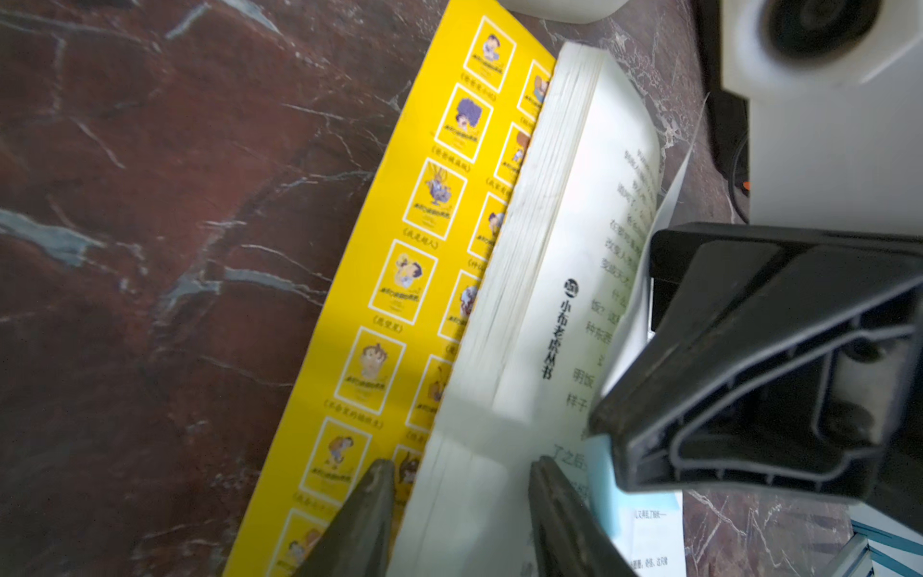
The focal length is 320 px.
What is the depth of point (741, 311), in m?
0.08
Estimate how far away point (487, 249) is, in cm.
10.9
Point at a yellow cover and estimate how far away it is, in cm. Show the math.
Position in the image: (363, 401)
Endpoints: (334, 279), (464, 328)
Size in pixels = √((464 - 334)² + (328 - 279)²) = 139 px
True size ≈ 4.3 cm
Depth = focal length · true size / size in pixels = 320 · 4.3 / 139 = 9.9 cm
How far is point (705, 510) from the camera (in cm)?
26.3
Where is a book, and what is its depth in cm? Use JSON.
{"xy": [453, 373], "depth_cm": 10.0}
